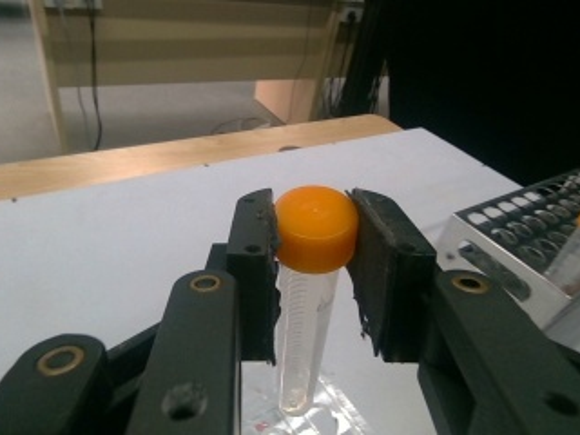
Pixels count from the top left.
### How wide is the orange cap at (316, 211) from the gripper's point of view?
approximately 0.017 meters

